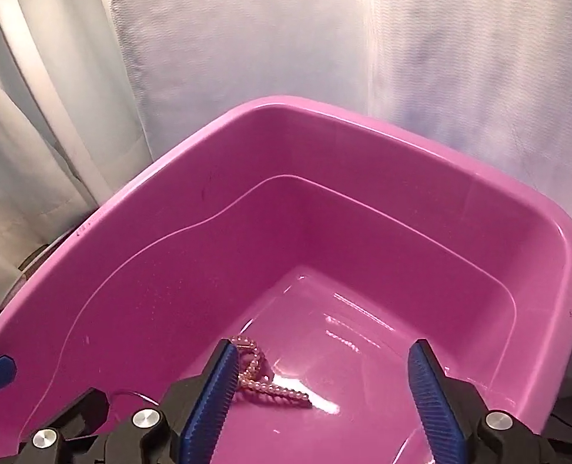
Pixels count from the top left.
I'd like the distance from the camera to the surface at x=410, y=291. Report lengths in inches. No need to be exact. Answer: About 11 in from the camera.
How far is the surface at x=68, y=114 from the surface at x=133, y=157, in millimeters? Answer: My estimate is 139 mm.
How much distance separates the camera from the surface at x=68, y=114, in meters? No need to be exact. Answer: I'd estimate 0.38 m.
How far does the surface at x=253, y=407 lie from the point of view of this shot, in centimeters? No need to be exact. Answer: I'd say 29 cm.
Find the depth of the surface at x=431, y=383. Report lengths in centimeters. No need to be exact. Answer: It's roughly 9 cm from the lens.
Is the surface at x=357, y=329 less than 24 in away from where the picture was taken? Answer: yes
